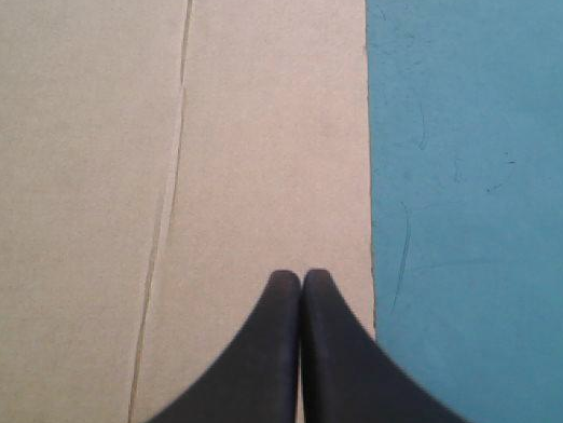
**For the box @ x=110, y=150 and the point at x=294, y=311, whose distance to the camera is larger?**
It's the box @ x=110, y=150.

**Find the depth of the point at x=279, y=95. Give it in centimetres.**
Estimated at 27.9 centimetres.

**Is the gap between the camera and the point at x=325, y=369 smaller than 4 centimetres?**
no

